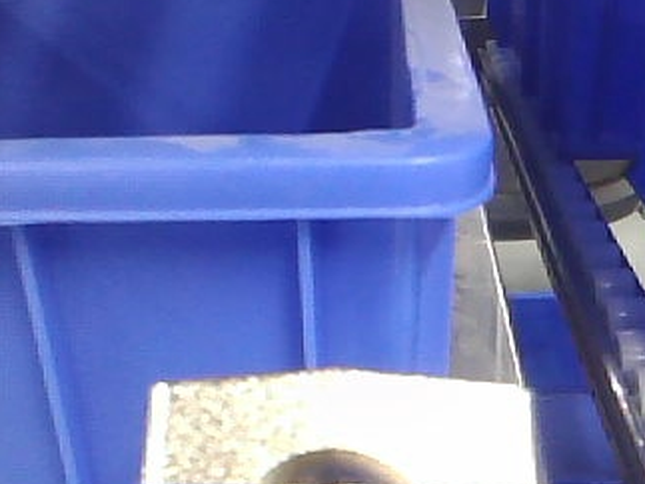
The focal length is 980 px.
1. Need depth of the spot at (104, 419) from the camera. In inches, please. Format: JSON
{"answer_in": 10.2}
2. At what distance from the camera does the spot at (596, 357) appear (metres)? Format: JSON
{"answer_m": 0.496}
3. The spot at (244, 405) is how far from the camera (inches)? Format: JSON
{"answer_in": 4.4}
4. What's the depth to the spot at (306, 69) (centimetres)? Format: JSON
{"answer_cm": 67.1}
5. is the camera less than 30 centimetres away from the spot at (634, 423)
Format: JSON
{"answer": false}
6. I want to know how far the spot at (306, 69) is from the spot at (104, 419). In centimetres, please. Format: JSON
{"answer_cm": 44.7}
